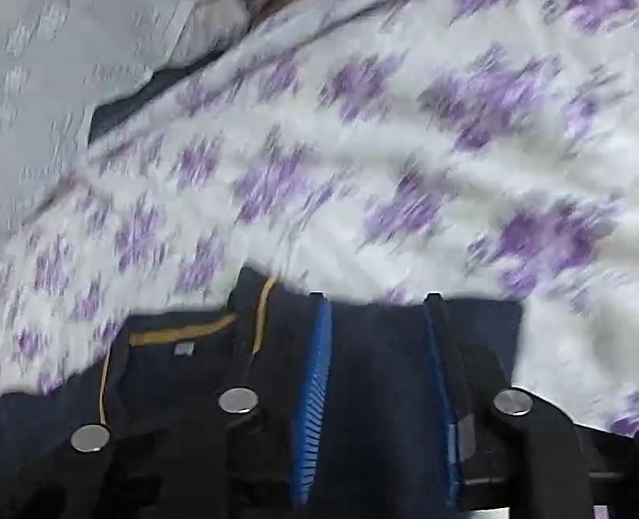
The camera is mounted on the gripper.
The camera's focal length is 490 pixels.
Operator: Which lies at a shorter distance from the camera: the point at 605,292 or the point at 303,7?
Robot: point at 605,292
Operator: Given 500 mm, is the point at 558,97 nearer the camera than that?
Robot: Yes.
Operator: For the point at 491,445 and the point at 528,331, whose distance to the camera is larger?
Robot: point at 528,331
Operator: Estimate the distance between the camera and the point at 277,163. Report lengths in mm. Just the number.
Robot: 323
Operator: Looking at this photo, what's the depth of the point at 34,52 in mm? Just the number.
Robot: 540
